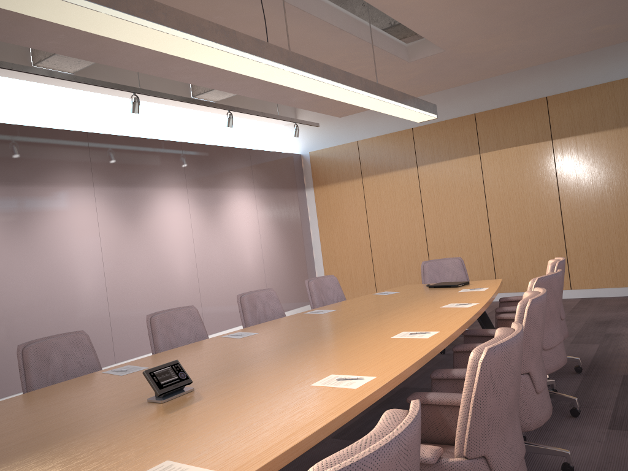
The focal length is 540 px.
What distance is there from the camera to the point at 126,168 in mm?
7211

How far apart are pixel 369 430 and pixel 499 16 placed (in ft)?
11.9

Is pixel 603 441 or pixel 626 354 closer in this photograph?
pixel 603 441

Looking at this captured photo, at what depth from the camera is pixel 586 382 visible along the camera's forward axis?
4210mm

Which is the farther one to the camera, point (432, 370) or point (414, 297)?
point (432, 370)

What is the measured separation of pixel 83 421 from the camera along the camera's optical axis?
220 centimetres

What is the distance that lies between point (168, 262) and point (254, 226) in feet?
6.52

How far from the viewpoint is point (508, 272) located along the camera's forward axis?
8613mm

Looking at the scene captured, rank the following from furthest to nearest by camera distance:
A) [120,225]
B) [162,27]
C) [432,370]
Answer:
[120,225] > [432,370] > [162,27]

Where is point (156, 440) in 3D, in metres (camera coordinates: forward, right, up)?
(1.85, -0.54, -0.70)

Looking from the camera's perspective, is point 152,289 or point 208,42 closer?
point 208,42

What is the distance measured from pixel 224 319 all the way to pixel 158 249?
1621mm

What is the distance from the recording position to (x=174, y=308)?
4.36 meters

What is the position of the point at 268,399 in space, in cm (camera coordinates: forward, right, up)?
(218, -18, -66)

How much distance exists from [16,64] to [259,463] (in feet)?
15.2

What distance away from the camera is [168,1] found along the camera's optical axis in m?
3.71

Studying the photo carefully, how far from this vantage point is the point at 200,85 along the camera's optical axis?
18.6 feet

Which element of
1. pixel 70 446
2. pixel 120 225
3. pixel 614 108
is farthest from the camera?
pixel 614 108

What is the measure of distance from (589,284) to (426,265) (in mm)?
3302

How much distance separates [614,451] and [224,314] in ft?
20.5

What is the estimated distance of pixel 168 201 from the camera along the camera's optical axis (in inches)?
306

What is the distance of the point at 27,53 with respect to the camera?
627cm

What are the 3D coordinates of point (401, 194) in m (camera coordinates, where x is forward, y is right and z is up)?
(9.54, 1.53, 0.72)
